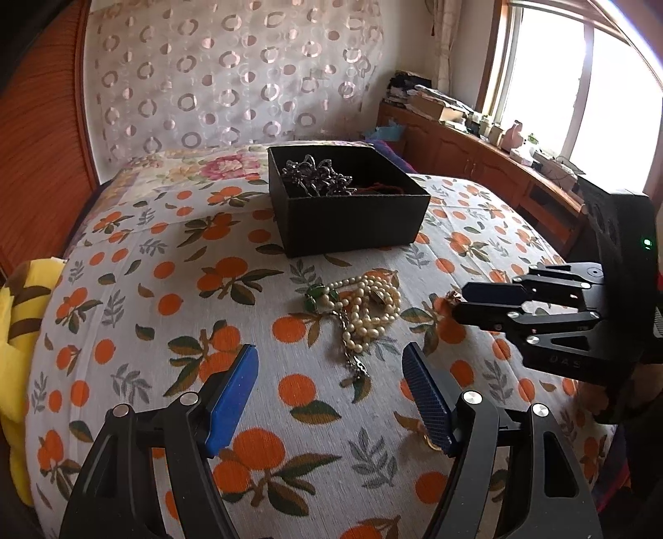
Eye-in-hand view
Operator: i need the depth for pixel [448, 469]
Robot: 10.7 centimeters
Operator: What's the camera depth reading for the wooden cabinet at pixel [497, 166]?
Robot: 108.8 centimeters
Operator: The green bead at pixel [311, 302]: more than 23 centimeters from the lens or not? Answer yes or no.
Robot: no
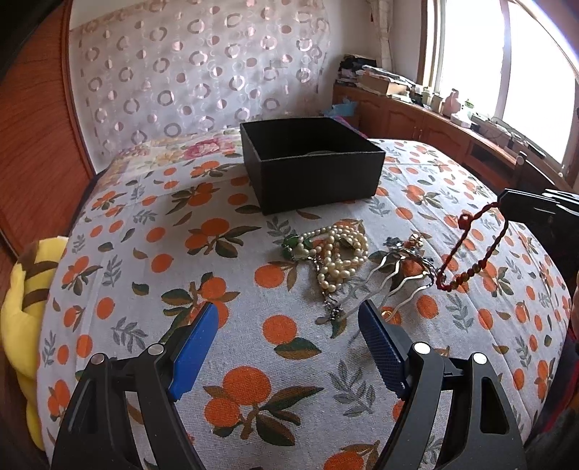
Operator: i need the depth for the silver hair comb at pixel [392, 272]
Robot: 16.3 centimeters
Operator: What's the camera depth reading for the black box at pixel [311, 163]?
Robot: 17.8 centimeters
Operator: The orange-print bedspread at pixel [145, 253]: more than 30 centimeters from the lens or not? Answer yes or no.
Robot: no
